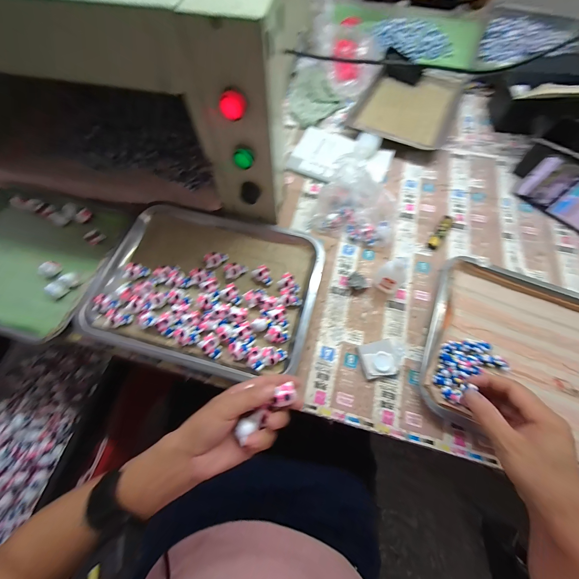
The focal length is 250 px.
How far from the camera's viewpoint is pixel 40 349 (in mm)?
620

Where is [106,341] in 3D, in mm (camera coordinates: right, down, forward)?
(-277, 79, 377)

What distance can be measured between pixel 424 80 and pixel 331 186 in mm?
469

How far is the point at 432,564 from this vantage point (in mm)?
763

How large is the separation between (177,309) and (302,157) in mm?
397

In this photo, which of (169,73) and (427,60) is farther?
(427,60)

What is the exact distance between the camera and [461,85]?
1.969 ft

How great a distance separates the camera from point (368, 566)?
382mm

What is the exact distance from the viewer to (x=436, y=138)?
1.765ft

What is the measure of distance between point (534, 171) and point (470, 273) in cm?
25.1

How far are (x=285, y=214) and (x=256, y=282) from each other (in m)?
0.152

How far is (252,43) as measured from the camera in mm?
230

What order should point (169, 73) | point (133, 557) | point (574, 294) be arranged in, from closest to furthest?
point (169, 73) → point (133, 557) → point (574, 294)

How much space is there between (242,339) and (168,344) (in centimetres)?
11.5

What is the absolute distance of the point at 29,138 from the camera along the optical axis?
0.614 m

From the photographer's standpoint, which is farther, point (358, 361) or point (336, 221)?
point (336, 221)

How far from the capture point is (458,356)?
0.358 m

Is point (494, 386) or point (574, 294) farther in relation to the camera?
point (574, 294)

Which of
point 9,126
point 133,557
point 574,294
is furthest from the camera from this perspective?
point 9,126

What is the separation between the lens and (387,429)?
1.104ft

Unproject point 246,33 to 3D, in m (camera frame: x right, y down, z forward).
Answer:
(-0.039, -0.231, 0.225)

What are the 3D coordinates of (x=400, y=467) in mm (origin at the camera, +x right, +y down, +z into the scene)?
(371, 596, 835)

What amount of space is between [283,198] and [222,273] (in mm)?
186
